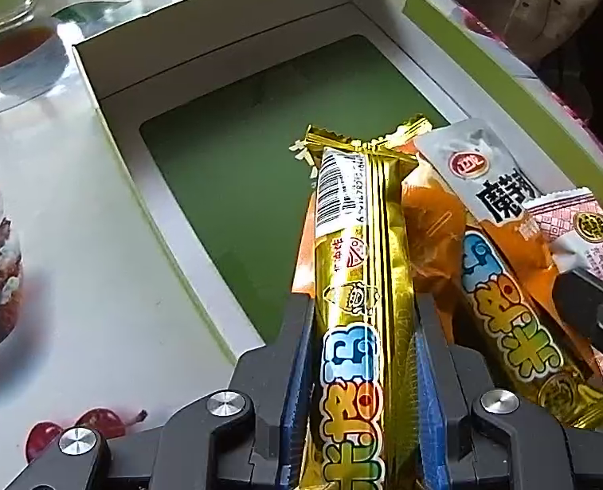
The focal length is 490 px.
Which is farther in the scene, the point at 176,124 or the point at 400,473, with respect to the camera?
the point at 176,124

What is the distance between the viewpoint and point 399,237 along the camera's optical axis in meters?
0.12

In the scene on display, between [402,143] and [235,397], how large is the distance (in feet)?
0.40

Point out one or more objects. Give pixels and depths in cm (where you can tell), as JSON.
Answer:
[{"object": "orange pack", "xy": [435, 224], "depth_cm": 15.3}, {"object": "grey pack", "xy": [491, 177], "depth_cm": 17.4}, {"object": "box", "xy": [105, 97]}, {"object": "table", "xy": [57, 288], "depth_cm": 16.6}, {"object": "gold bar", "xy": [360, 336], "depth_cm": 10.7}]

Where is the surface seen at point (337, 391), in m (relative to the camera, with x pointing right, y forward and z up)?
(0.007, 0.101, -0.031)

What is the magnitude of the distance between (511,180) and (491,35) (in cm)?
11.8

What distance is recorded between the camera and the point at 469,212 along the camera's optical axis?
0.528 feet

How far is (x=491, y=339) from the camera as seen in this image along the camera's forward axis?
0.15 metres

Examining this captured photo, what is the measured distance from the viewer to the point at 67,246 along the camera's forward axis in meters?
0.17

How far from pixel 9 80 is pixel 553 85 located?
66.2cm

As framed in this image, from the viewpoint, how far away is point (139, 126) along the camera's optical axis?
0.636 feet

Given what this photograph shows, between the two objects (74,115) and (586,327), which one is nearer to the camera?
(586,327)

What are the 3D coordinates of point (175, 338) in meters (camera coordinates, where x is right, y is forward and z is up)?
(-0.043, 0.163, -0.032)

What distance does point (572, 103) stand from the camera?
640mm

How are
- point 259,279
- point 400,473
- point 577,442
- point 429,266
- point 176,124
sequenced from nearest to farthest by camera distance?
1. point 577,442
2. point 400,473
3. point 429,266
4. point 259,279
5. point 176,124

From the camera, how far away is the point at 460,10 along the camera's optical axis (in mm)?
250

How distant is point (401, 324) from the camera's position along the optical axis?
4.31 inches

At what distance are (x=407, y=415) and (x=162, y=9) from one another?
0.566 ft
